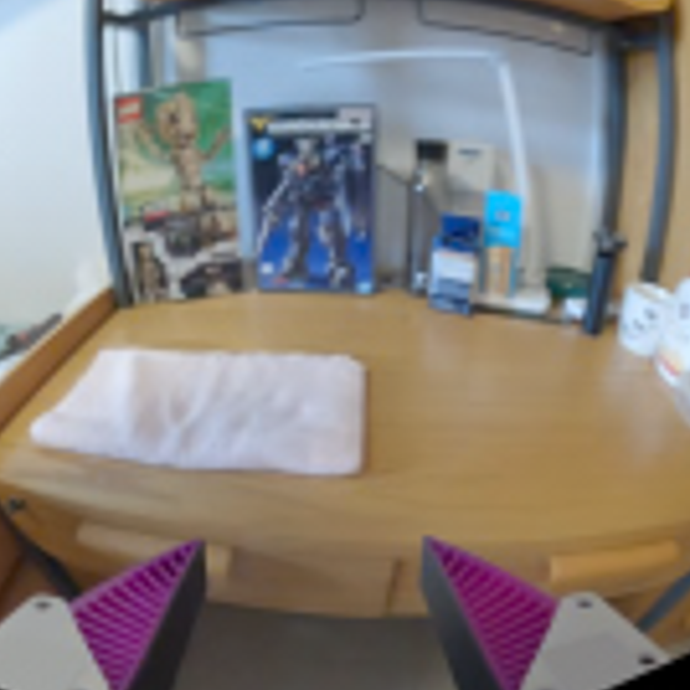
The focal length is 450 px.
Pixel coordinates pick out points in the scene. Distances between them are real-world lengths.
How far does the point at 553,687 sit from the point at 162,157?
75.4 cm

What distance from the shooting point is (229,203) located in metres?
0.69

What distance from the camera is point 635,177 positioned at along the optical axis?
2.159ft

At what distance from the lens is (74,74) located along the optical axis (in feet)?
2.31

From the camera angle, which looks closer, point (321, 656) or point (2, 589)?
point (2, 589)

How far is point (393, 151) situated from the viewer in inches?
30.85

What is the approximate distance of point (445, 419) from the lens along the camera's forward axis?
0.47 metres

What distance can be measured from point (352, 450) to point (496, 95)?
69.7 cm

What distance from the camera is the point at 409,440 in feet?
1.44

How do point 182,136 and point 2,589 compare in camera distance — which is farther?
point 182,136

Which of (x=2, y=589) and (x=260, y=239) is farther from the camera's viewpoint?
(x=260, y=239)

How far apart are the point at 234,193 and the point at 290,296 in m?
0.20

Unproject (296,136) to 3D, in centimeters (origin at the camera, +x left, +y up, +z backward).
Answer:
(6.6, 30.8, -61.1)

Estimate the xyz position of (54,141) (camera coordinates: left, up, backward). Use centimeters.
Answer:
(63.8, 47.3, -77.9)

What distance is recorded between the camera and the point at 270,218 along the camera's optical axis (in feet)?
2.25

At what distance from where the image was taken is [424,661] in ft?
2.69

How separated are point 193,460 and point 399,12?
794 mm

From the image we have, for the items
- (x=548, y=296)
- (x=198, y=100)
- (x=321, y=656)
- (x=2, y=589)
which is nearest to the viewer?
(x=2, y=589)

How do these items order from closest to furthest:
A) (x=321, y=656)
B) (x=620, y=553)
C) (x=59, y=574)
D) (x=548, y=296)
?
1. (x=620, y=553)
2. (x=59, y=574)
3. (x=548, y=296)
4. (x=321, y=656)

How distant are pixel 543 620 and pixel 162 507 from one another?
0.35 m

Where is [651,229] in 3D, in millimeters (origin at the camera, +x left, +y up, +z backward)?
(-515, 198, -600)

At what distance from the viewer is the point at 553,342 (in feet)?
2.04

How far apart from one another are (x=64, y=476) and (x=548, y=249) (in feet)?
2.97
